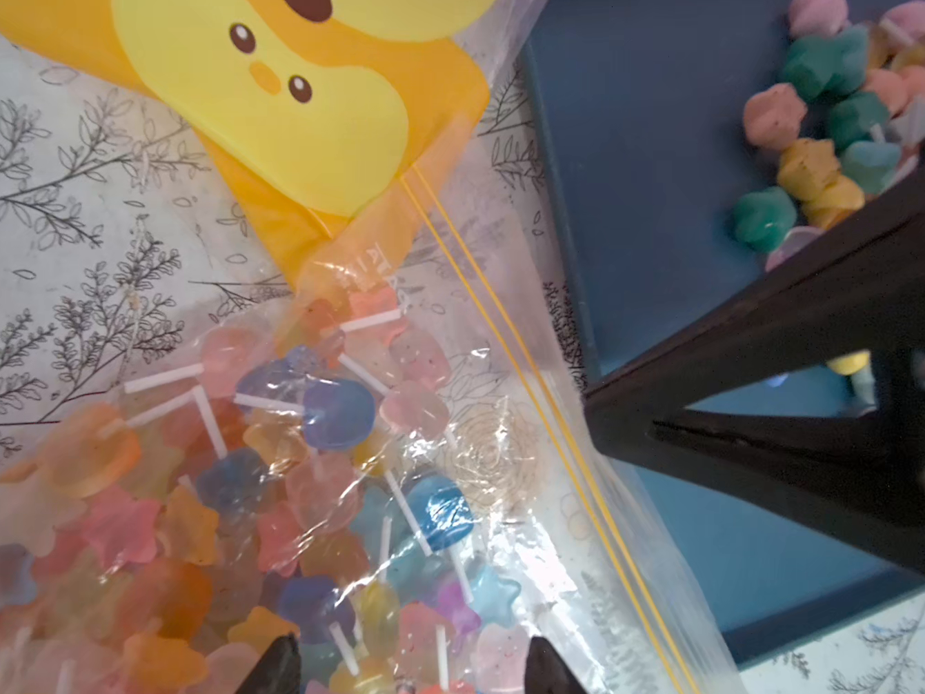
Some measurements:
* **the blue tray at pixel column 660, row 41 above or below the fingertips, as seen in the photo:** Above.
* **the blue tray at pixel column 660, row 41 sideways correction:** Right by 4.0 in.
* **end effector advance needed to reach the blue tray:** 6.6 in.
